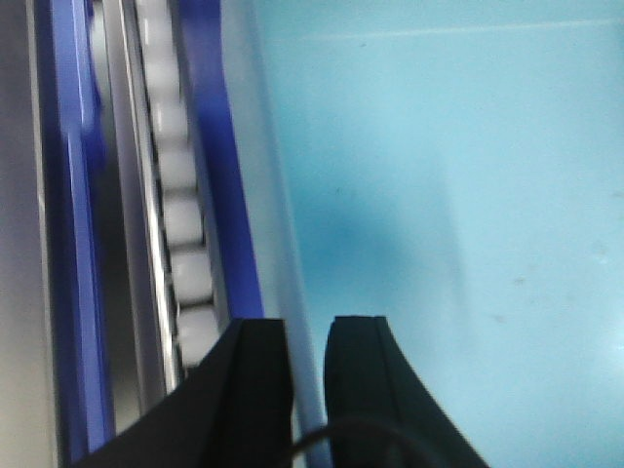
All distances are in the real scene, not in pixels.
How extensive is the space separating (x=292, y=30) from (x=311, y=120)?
0.140ft

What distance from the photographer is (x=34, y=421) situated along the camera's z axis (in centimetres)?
21.9

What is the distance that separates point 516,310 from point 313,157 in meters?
0.112

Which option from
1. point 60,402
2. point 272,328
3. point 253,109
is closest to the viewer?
point 272,328

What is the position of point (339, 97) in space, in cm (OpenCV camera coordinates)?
(1.8, -5.2, 21.8)

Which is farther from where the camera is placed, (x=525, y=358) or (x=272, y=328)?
(x=525, y=358)

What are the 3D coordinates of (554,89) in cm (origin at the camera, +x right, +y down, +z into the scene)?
(11.7, -5.7, 22.4)

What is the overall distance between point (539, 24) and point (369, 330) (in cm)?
19.9

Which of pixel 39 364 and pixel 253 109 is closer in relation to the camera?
pixel 253 109

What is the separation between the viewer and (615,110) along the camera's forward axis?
22.8 cm

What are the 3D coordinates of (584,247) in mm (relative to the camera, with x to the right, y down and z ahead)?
(127, 15, 217)

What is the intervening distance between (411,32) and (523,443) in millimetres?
182

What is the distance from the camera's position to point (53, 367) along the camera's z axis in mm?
231

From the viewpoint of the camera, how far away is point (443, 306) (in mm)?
210

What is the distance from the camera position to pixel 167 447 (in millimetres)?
65

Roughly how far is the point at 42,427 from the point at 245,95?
17.6 centimetres

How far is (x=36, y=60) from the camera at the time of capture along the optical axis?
0.914 feet

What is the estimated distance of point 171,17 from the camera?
31.9 centimetres

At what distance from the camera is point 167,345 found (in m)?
0.264

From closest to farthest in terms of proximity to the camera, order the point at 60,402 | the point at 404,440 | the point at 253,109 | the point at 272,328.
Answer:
1. the point at 404,440
2. the point at 272,328
3. the point at 253,109
4. the point at 60,402

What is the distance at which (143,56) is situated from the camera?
31.8cm

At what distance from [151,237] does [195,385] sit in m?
0.211
